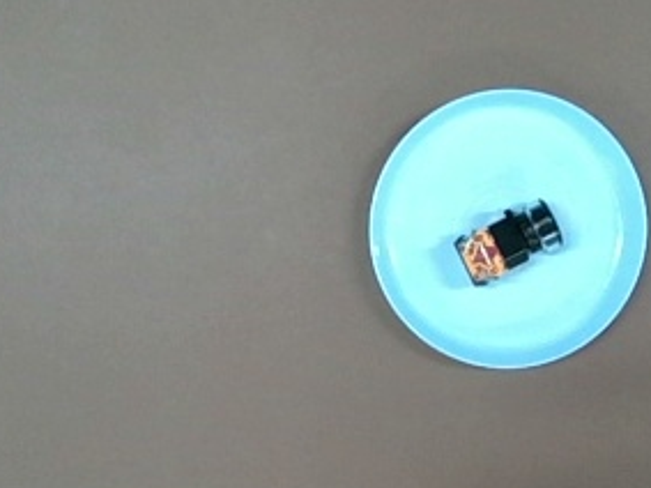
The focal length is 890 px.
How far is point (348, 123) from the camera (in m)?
0.607
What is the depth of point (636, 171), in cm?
59.3
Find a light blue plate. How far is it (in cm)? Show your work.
Position in the image: (498, 150)
Endpoints: (410, 327), (606, 130)
Span in the image = √((606 - 410)² + (327 - 130)²) = 278 px
Actual span ≈ 18.6 cm
Distance = focal length · actual span / span in the image = 890 · 18.6 / 278 = 59.5 cm
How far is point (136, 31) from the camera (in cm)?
59.9
